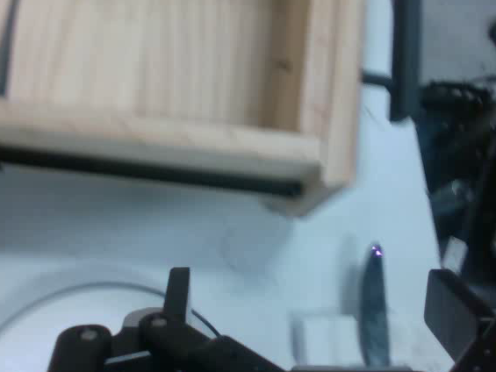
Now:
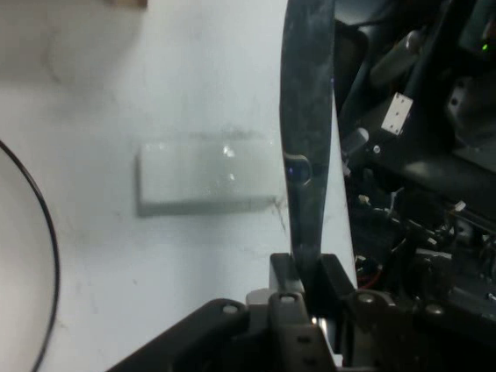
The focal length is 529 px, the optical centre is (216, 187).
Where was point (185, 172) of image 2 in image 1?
[338, 342]
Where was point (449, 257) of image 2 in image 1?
out of view
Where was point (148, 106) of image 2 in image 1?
[301, 286]
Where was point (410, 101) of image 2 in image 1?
[463, 243]
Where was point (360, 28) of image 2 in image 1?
hidden
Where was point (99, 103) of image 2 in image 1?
[264, 284]
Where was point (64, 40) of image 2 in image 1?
[237, 237]
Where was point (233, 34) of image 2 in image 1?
[360, 229]
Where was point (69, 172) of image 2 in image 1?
[245, 340]
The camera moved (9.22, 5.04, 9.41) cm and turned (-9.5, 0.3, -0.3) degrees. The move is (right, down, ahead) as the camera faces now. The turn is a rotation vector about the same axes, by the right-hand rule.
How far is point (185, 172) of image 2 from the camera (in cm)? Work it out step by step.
Same point in image 1: (338, 342)
Lens distortion: small
Corrected for the turn = (338, 342) rotated by (9.5, -0.3, 0.3) degrees = (330, 251)
Disparity in x = 330 - 185 = 145 px
Pixels from centre = 330 - 216 = 114 px
Depth = (focal length × move right - pixels from centre × move ahead) / disparity = (529 × 9.22 - 114 × 9.41) / 145 = (4877.38 - 1072.74) / 145 = 3804.64 / 145 = 26.2 cm
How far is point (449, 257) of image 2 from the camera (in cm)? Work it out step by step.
Same point in image 1: out of view, so can't triangulate
Depth ≈ 61.2 cm
